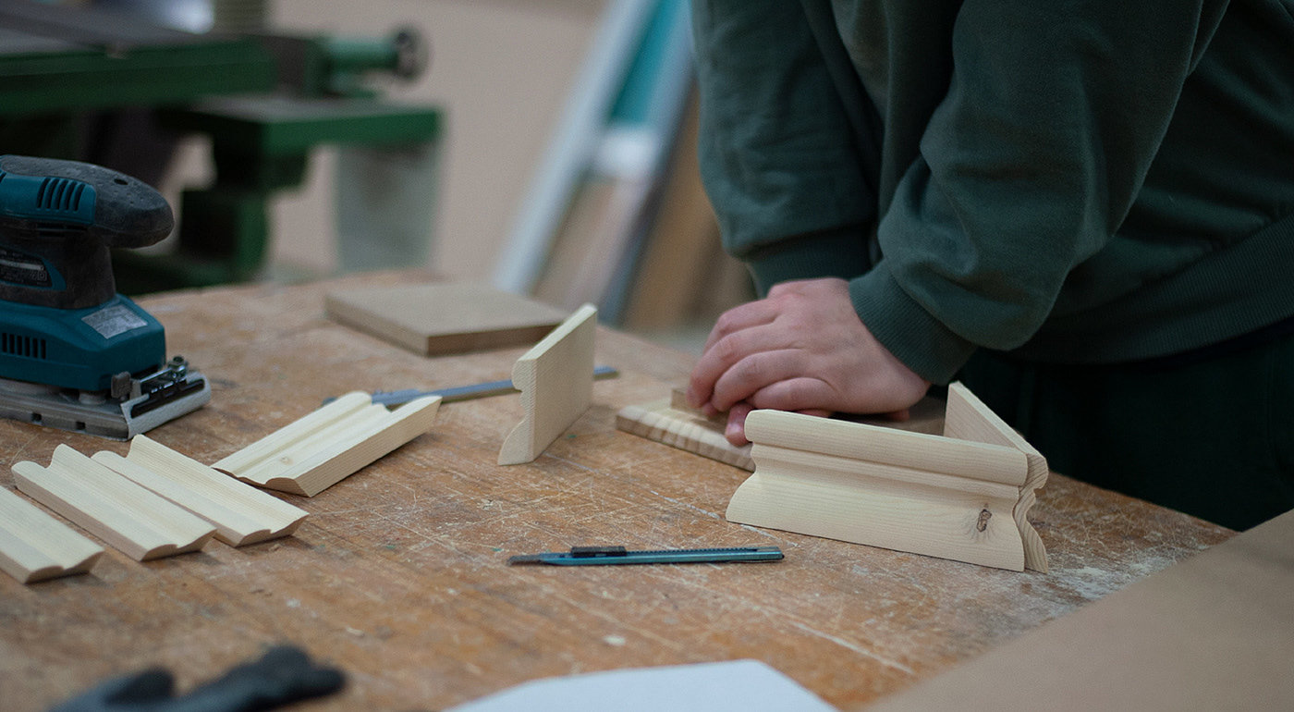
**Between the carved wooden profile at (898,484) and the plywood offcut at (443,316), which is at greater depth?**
the plywood offcut

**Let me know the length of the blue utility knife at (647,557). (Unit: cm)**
13.2 cm

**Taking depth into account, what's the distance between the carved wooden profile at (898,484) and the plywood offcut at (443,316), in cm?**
39.8 cm

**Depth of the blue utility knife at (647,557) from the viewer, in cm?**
76.4 cm

